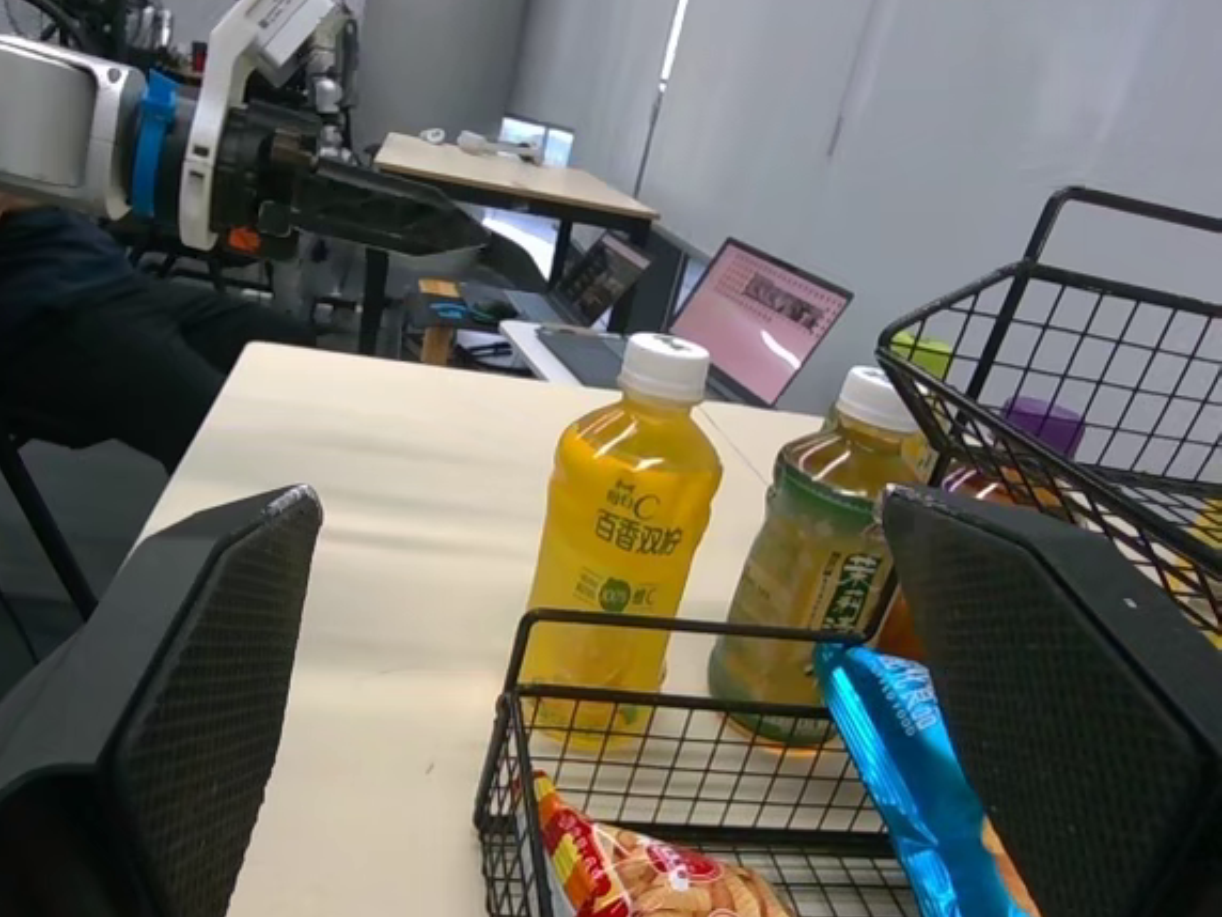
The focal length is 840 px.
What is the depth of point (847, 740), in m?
0.259
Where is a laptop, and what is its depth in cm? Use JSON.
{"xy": [755, 311], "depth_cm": 132.2}
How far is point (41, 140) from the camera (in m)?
0.323
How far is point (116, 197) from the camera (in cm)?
33.9
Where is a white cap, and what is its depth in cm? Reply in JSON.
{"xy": [663, 366], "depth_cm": 29.6}
